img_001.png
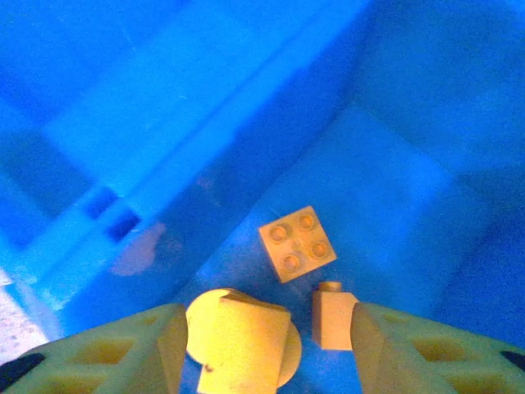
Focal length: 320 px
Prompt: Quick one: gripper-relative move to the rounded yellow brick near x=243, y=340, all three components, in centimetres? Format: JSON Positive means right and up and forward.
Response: {"right_cm": -1.0, "up_cm": -3.9, "forward_cm": 2.5}

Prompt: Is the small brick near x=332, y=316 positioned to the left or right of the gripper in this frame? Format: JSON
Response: {"result": "right"}

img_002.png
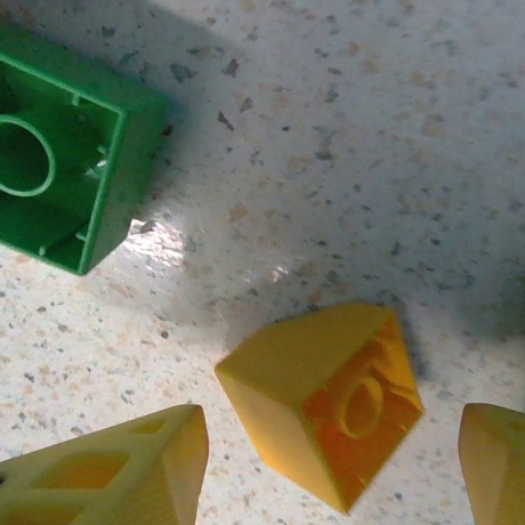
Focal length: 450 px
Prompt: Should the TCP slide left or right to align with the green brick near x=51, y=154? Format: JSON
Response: {"result": "left"}

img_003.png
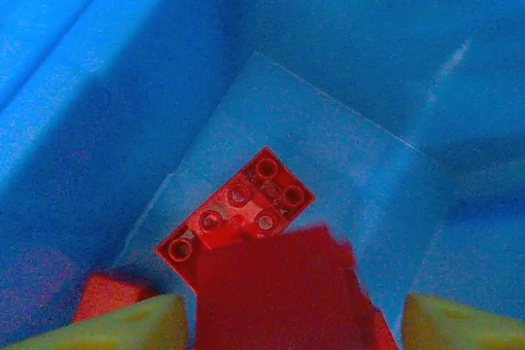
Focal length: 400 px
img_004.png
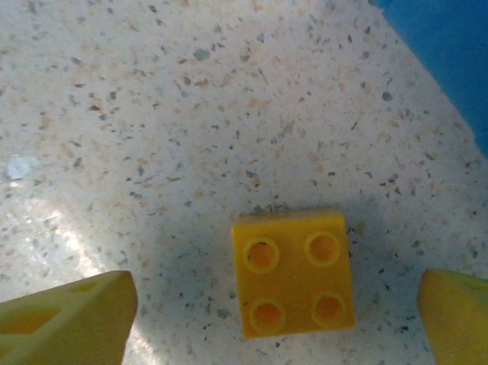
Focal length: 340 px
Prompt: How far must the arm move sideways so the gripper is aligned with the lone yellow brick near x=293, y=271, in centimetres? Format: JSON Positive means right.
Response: {"right_cm": 0.5}

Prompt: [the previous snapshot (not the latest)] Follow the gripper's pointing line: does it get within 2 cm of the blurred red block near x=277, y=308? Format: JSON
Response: {"result": true}

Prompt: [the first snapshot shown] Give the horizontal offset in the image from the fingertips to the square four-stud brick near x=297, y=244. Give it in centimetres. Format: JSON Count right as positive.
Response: {"right_cm": 1.6}

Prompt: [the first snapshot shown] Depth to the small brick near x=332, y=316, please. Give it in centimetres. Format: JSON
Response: {"result_cm": 16.4}

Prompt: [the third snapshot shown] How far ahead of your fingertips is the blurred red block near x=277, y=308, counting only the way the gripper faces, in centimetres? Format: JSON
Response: {"result_cm": 0.8}

